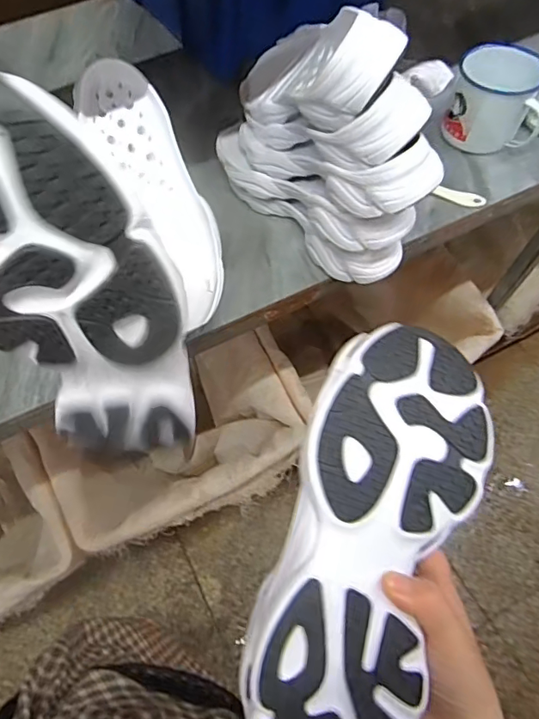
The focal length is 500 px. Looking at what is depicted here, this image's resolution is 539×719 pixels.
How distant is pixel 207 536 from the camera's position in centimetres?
134.1

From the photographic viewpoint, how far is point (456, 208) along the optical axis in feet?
2.231

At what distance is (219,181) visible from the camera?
0.680 metres

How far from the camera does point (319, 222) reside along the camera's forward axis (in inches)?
22.08

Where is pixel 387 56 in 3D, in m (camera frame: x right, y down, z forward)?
(0.094, -0.251, 0.418)

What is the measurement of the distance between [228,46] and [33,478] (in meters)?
0.808

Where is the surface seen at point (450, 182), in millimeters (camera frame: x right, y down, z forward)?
(237, -239, 694)

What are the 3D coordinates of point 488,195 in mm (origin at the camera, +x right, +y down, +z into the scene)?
(282, -217, 686)

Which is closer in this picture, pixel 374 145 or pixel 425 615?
pixel 425 615

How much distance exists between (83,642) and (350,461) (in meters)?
0.503

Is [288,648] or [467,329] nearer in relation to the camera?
[288,648]

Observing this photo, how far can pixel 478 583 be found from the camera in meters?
1.380

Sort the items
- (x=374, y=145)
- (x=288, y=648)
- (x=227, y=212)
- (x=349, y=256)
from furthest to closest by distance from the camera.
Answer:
1. (x=227, y=212)
2. (x=349, y=256)
3. (x=374, y=145)
4. (x=288, y=648)

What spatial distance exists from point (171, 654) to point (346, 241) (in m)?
0.674

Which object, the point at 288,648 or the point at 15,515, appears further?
the point at 15,515

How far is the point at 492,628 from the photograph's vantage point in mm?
1330

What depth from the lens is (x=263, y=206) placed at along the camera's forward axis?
65.3 centimetres

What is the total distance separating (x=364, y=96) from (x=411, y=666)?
41.6 centimetres

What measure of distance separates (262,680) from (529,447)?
1510mm

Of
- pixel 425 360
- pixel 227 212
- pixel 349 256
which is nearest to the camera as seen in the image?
pixel 425 360

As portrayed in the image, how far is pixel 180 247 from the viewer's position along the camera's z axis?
0.508m

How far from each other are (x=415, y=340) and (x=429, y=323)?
0.856 meters

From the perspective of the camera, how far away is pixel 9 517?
112.0cm
